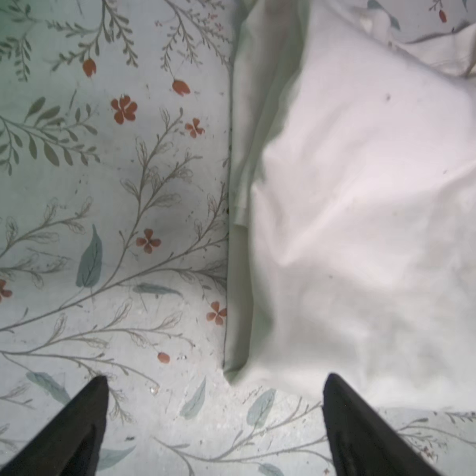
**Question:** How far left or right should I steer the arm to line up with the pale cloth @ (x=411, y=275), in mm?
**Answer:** In the left-right direction, the pale cloth @ (x=411, y=275) is displaced from the claw by 128 millimeters to the right.

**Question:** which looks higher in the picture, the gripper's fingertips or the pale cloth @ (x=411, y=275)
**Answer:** The pale cloth @ (x=411, y=275) is higher in the picture.

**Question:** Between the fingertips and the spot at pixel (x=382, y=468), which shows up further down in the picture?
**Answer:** The spot at pixel (x=382, y=468) is further down in the picture.

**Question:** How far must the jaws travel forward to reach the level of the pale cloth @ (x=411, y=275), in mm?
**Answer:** The forward offset of the pale cloth @ (x=411, y=275) from the gripper's fingertips along the gripper's pointing direction is 80 millimeters.

